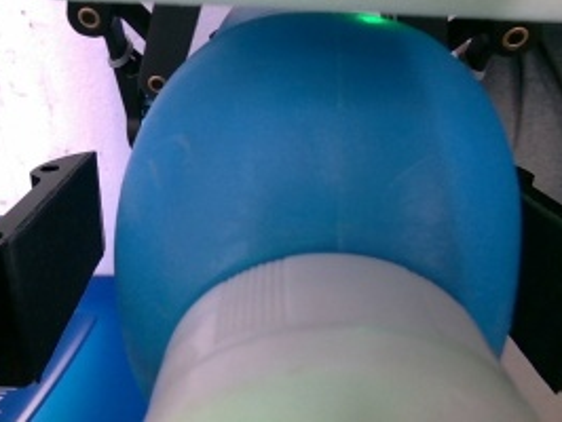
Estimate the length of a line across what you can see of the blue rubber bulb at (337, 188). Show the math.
Physical size ≈ 6.2 cm
Opposite edges: (119, 213), (513, 168)
Size in pixels = √((513 - 119)² + (213 - 168)²) = 397 px
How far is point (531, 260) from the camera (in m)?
0.083
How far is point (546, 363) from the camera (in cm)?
8.0
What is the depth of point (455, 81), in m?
0.070
